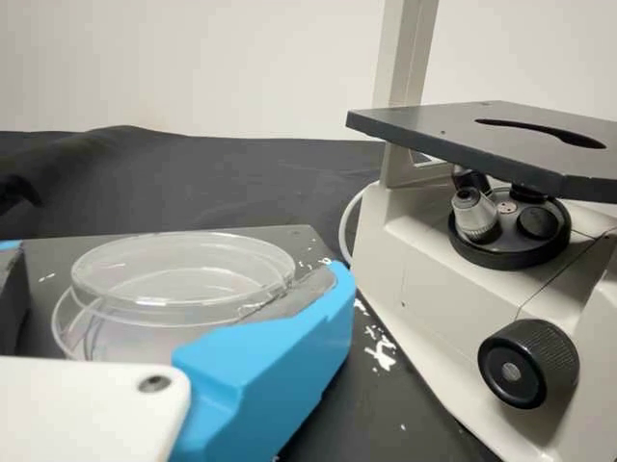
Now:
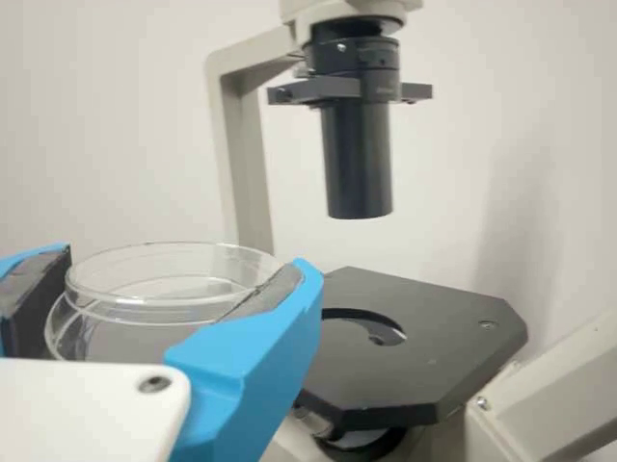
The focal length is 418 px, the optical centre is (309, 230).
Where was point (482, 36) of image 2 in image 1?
out of view
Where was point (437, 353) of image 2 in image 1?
out of view
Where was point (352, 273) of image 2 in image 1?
[506, 105]
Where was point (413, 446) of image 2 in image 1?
[570, 263]
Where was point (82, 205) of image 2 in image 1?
[185, 26]
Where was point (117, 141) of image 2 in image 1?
out of view
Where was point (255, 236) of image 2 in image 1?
[415, 39]
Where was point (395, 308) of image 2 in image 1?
[580, 129]
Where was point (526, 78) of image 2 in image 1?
out of view
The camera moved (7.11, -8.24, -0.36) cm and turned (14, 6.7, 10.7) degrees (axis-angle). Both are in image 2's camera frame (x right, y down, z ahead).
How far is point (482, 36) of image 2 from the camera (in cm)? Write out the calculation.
In image 1: out of view, so can't triangulate
Estimated depth ≈ 41.2 cm
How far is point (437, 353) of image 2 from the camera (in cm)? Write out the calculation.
In image 1: out of view, so can't triangulate
Estimated depth ≈ 24.8 cm
